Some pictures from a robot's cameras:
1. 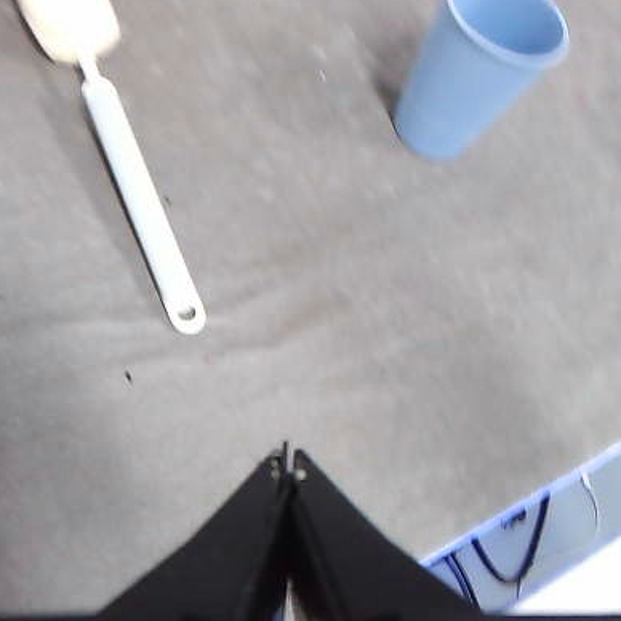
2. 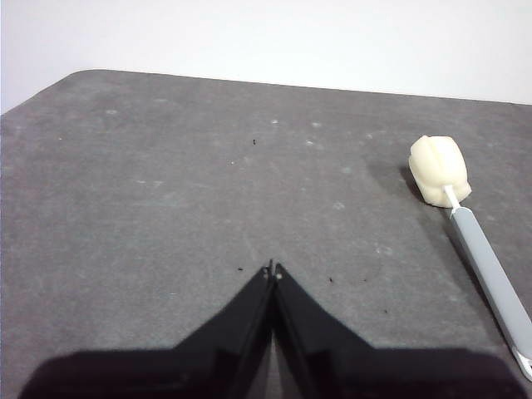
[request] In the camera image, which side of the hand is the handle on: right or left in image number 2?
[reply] Right.
